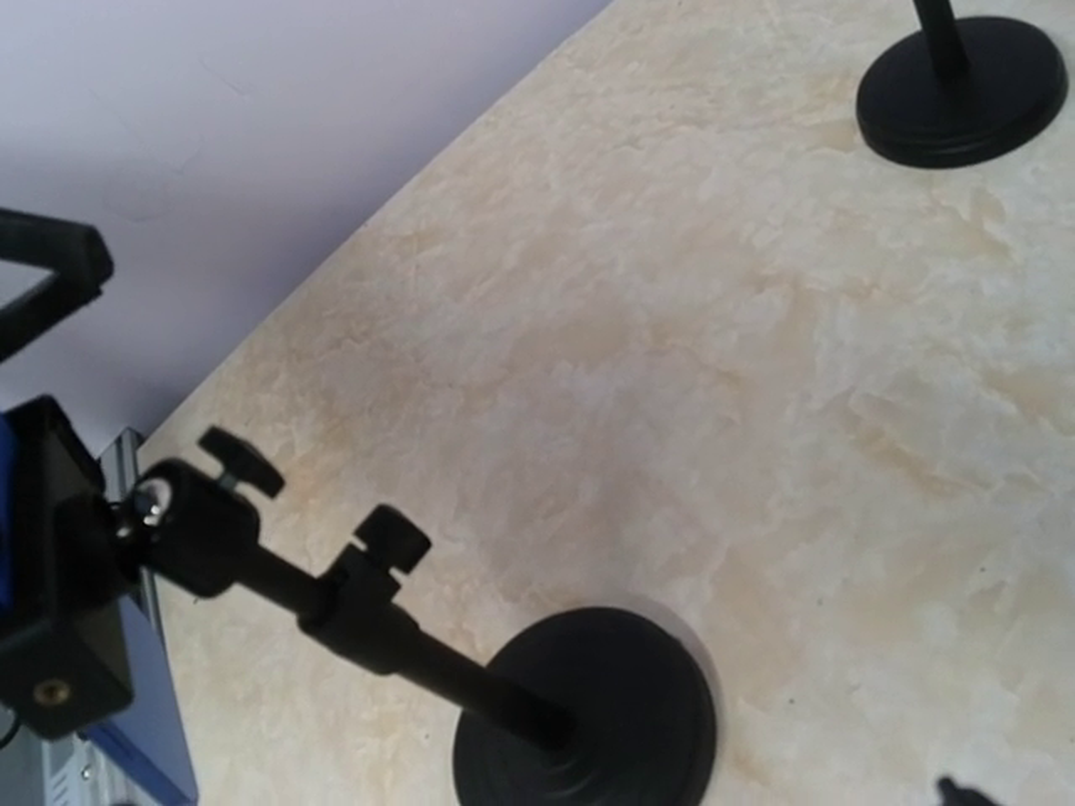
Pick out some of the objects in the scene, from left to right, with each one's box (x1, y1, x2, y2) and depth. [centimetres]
1. black device: [0, 210, 717, 806], 32.3 cm
2. black adjustable stand: [116, 428, 716, 806], 32.3 cm
3. black adjustable stand: [857, 0, 1068, 168], 39.8 cm

